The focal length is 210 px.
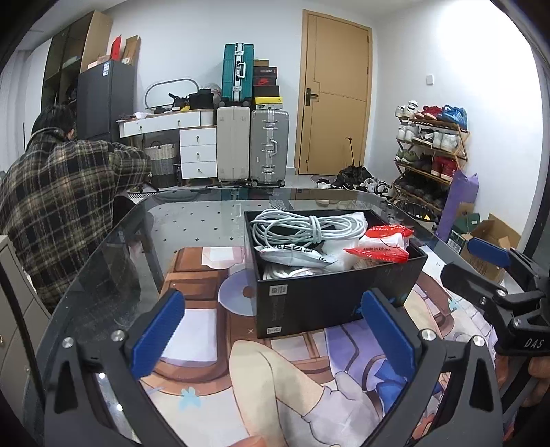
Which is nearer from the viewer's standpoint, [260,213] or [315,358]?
[315,358]

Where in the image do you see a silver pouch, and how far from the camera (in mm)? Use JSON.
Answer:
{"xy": [295, 253], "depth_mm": 192}

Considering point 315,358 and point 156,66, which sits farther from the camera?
point 156,66

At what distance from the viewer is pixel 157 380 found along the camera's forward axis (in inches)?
4.76

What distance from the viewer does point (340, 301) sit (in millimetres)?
170

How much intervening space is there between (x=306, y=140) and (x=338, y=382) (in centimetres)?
247.0

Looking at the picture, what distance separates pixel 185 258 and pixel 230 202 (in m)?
0.240

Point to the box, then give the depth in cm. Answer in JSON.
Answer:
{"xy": [330, 291], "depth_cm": 16.1}

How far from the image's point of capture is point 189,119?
158.5 centimetres

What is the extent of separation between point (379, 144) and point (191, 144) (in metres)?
2.106

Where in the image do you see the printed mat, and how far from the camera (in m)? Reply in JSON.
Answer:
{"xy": [213, 344], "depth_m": 0.165}

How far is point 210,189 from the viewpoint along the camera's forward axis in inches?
21.33

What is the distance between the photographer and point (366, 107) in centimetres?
214.5

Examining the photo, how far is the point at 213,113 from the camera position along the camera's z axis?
1638 mm

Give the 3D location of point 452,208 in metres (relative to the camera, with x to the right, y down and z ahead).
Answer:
(1.207, -0.134, 1.038)

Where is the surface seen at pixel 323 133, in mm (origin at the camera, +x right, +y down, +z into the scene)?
(589, -1122, 2269)

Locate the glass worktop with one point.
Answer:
(191, 220)

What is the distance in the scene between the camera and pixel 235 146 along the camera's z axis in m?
1.778

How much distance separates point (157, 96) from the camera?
5.462 ft

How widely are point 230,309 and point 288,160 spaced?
7.758 feet

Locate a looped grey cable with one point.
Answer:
(301, 229)

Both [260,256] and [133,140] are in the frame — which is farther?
[133,140]
